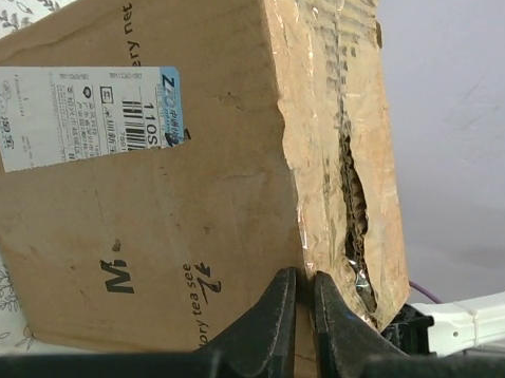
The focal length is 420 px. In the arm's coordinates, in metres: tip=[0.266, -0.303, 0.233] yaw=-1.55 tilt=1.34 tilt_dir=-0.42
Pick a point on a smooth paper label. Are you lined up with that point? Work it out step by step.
Smooth paper label: at (56, 114)
Where the gripper would land if lowered straight down: (180, 284)
Gap right in the picture ≈ -0.043 m
Gap up in the picture ≈ 0.070 m
Picture right, in the arm's axes = (cos(yaw), sin(yaw)) = (cos(-1.55), sin(-1.55)) = (0.021, -1.000)
Picture up, in the arm's axes = (-sin(yaw), cos(yaw)) = (1.000, 0.021)
Move = gap right × picture right + gap up × picture up = -0.043 × (0.021, -1.000) + 0.070 × (1.000, 0.021) = (0.069, 0.044) m
Goal = tip + move = (0.266, -0.303) + (0.069, 0.044) = (0.335, -0.259) m
Distance to move = √(0.069² + 0.044²) = 0.082 m
Lined up (within 0.02 m)? 0.082 ≥ 0.02, so no
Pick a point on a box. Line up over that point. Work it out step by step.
Box: at (138, 249)
Where the gripper would land if lowered straight down: (180, 284)
Gap right in the picture ≈ -0.012 m
Gap up in the picture ≈ 0.014 m
Picture right, in the arm's axes = (cos(yaw), sin(yaw)) = (cos(-1.55), sin(-1.55)) = (0.021, -1.000)
Picture up, in the arm's axes = (-sin(yaw), cos(yaw)) = (1.000, 0.021)
Move = gap right × picture right + gap up × picture up = -0.012 × (0.021, -1.000) + 0.014 × (1.000, 0.021) = (0.014, 0.012) m
Goal = tip + move = (0.266, -0.303) + (0.014, 0.012) = (0.280, -0.291) m
Distance to move = √(0.014² + 0.012²) = 0.018 m
Already lined up (within 0.02 m)? 0.018 < 0.02, so yes
